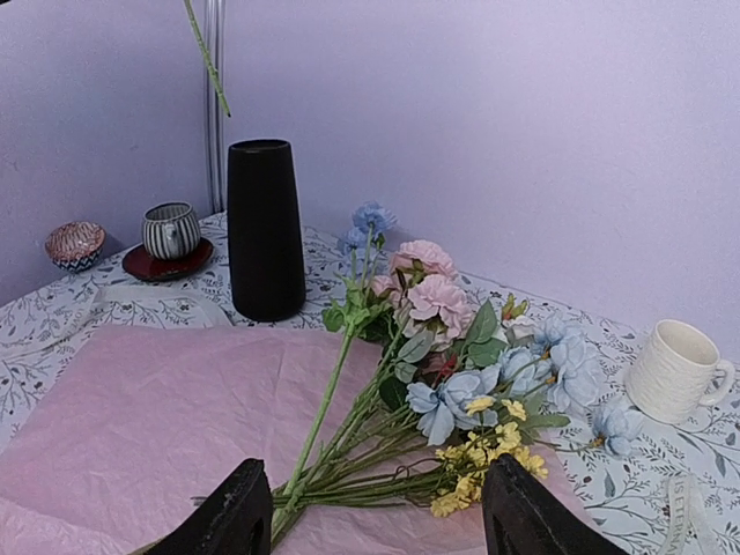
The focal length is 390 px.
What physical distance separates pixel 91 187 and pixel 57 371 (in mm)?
402

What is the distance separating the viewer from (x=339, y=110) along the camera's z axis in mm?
638

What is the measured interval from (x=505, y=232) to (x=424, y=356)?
0.302m

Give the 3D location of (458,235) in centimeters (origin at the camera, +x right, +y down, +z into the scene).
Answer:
(13.8, -6.4, 61.6)

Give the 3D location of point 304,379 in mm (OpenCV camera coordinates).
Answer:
(-69, 108, 393)

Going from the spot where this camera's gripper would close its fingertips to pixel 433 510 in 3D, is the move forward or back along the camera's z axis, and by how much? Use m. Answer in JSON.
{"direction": "forward", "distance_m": 0.163}

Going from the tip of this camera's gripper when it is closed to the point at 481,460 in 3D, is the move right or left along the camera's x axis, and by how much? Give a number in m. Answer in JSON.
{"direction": "right", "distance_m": 0.079}

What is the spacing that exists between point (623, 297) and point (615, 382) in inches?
6.33

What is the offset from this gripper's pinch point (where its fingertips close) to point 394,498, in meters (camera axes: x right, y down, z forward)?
(0.016, 0.120, 0.177)

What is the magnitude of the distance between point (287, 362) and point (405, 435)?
15.6cm

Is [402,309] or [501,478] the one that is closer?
[501,478]

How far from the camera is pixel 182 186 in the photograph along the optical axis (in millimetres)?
783

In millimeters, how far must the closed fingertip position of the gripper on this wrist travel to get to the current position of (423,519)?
211

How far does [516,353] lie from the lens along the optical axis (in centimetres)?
34.8

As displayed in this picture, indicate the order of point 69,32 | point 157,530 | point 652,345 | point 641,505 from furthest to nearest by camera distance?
1. point 69,32
2. point 652,345
3. point 641,505
4. point 157,530

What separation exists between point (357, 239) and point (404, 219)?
0.148 m

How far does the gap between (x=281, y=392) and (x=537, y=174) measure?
17.28 inches

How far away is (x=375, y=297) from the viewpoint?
1.586 feet

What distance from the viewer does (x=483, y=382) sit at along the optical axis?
33.5cm

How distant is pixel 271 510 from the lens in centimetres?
9.3

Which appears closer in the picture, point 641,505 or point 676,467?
point 641,505

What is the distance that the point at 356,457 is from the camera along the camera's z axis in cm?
29.7

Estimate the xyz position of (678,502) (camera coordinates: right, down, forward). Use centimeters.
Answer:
(28.6, 21.2, 24.7)

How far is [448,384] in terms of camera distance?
12.01 inches

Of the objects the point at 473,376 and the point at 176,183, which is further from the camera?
the point at 176,183

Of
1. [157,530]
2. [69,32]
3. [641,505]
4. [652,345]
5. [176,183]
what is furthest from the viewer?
[176,183]

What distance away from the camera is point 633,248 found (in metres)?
0.474
